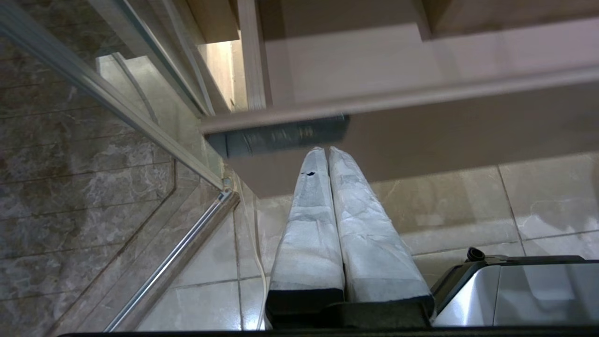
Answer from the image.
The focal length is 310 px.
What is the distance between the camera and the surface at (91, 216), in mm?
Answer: 599 mm
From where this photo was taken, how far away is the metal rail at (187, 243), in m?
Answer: 0.570 m
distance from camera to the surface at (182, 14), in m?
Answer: 0.411 m
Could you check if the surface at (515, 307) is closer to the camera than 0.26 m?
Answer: nope
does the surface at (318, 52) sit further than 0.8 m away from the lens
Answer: nope
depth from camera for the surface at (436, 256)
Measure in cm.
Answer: 60.4 cm
